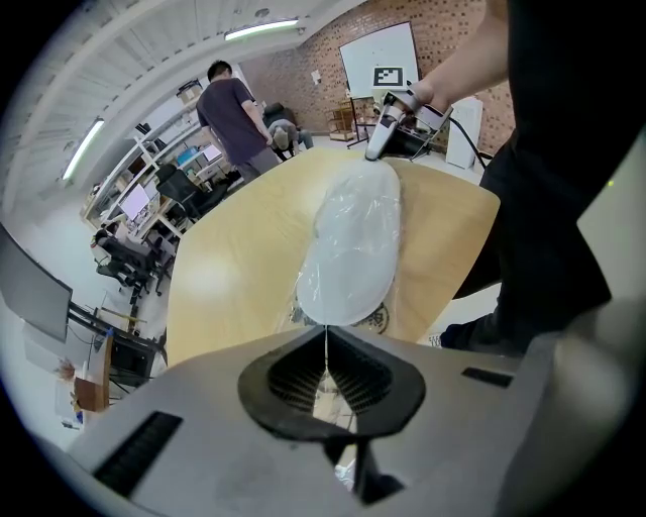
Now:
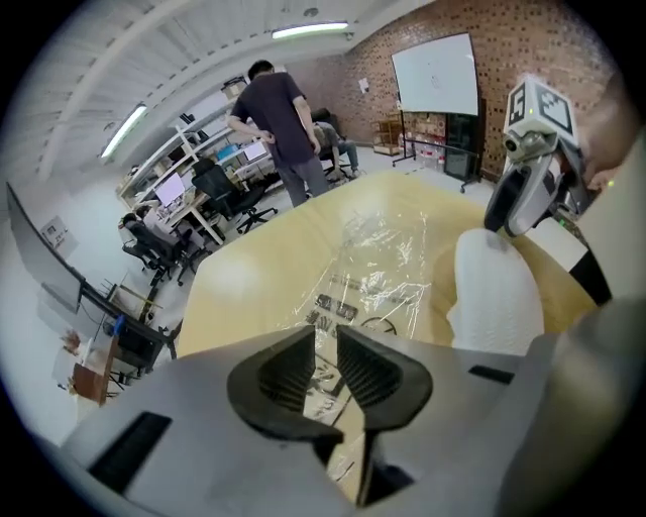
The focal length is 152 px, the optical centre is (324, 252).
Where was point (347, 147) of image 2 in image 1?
[303, 137]
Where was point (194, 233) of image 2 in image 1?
[164, 242]
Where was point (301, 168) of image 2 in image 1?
[259, 163]
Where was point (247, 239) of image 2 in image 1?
[218, 209]
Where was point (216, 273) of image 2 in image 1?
[197, 234]
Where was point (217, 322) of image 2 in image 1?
[201, 254]
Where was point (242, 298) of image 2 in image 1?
[218, 235]
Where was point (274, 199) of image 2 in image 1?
[238, 196]
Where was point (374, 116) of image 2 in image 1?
[328, 105]
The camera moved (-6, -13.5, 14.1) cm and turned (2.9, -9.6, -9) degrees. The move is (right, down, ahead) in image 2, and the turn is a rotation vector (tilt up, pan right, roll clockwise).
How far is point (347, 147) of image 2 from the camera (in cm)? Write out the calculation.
Match in image 1: (303, 137)
Lens distortion: too large to triangulate
Depth by eye ≈ 193.8 cm
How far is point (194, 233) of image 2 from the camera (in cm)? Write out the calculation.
Match in image 1: (164, 242)
Lens distortion: too large to triangulate
Depth by eye ≈ 207.7 cm
